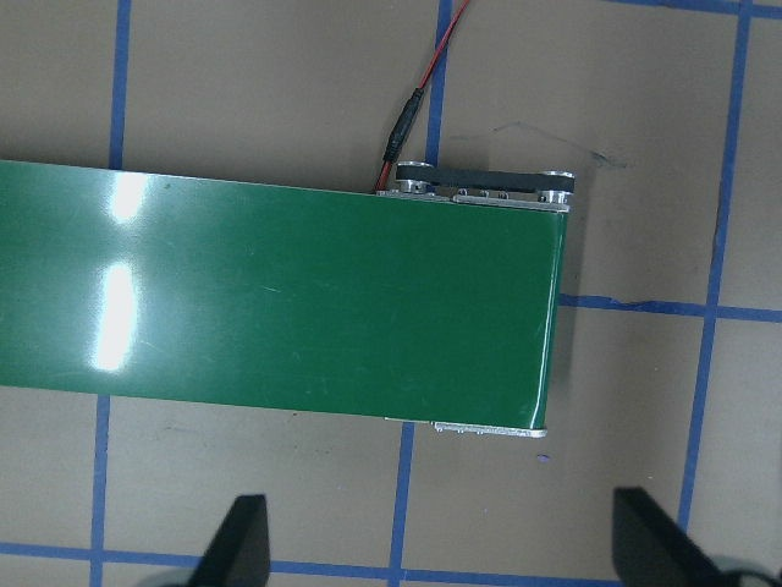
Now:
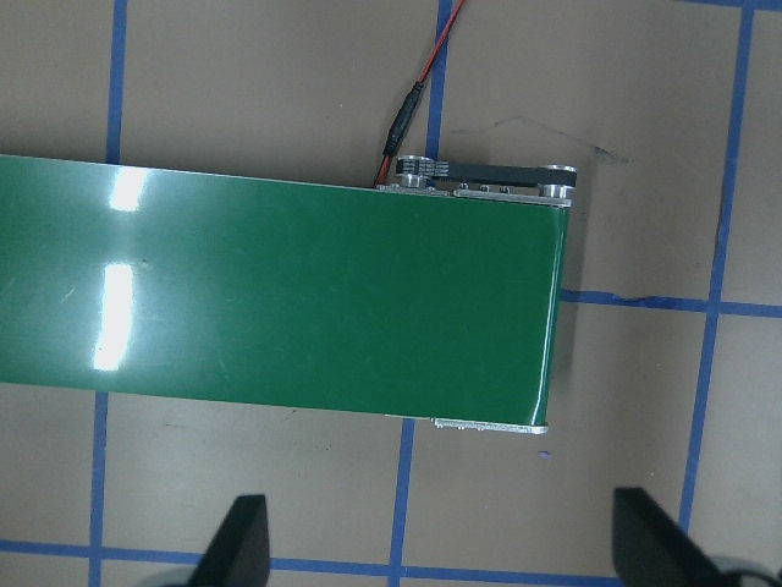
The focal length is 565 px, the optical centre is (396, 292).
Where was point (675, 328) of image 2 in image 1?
[672, 332]
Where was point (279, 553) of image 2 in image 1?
[279, 555]
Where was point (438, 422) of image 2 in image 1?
[437, 425]
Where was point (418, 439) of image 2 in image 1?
[418, 442]
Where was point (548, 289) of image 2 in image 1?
[546, 294]
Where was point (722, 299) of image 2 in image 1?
[720, 303]
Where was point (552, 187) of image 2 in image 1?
[551, 193]
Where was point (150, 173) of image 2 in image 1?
[151, 178]
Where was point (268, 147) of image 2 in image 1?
[269, 152]
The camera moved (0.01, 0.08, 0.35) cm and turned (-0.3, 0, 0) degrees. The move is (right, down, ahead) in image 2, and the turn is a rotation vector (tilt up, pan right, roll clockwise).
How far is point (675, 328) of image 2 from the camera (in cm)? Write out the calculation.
Same point in image 1: (672, 332)
Lens distortion: small
Without the rotation = (672, 332) rotated by (0.3, 0, 0) degrees = (672, 329)
Disparity in x = 672 - 675 = -3 px, too small to triangulate
Estimated depth ≈ 45.8 cm
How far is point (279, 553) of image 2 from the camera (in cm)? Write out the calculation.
Same point in image 1: (279, 555)
Lens distortion: small
Without the rotation = (279, 555) rotated by (0.3, 0, 0) degrees = (279, 551)
Disparity in y = 551 - 553 = -2 px, too small to triangulate
Estimated depth ≈ 46.4 cm
